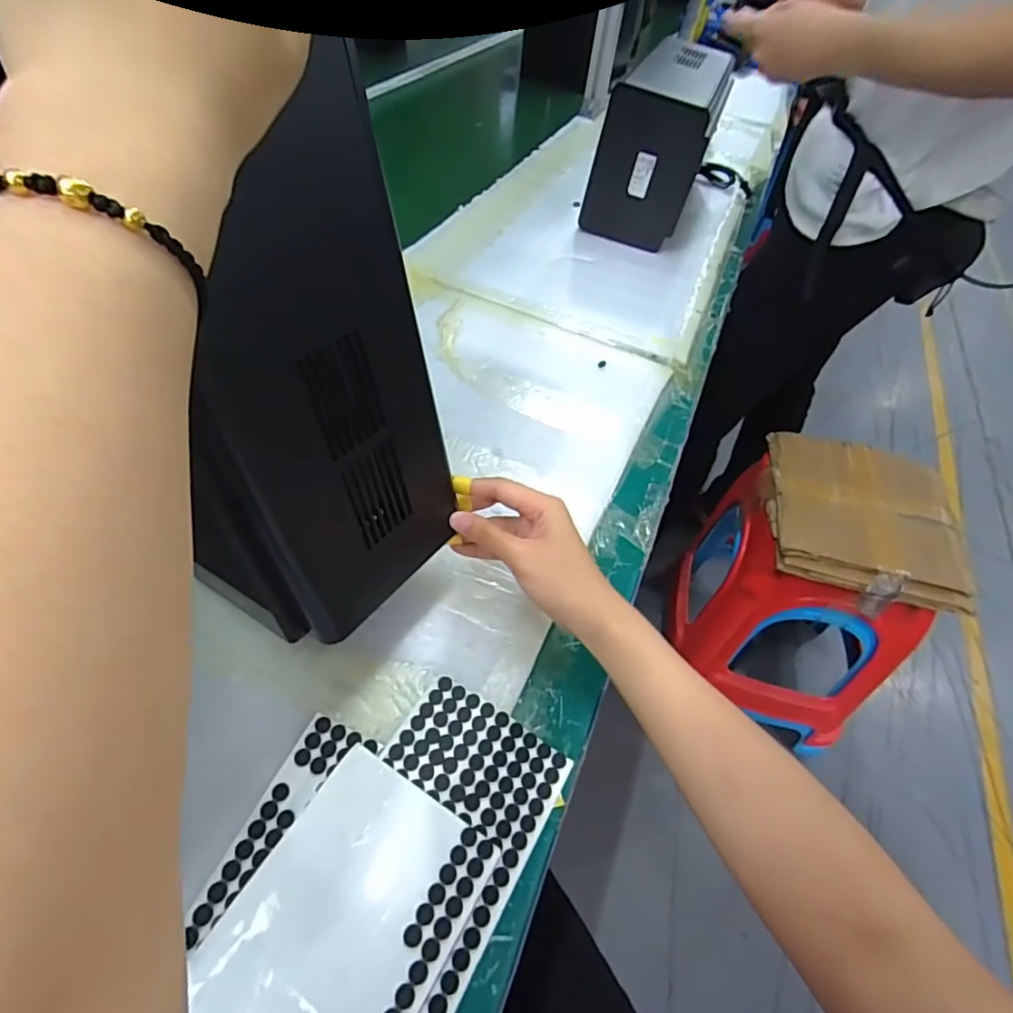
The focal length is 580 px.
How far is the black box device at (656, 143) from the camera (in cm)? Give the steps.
Opposite edges: (689, 41), (615, 241)
Physical size ≈ 33.5 cm
Size in the image = √((689 − 615)² + (241 − 41)²) = 213 px
Distance = focal length × physical size / size in the image = 580 × 33.5 / 213 = 91.2 cm
